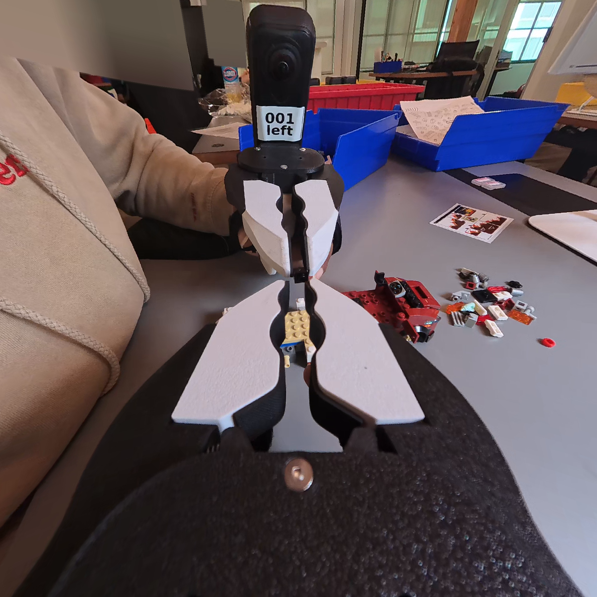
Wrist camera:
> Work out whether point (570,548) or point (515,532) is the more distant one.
Looks like point (570,548).
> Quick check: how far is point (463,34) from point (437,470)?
I get 4.998m.
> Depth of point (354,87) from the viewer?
It's roughly 0.851m from the lens.
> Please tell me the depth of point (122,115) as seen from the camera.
0.303m.
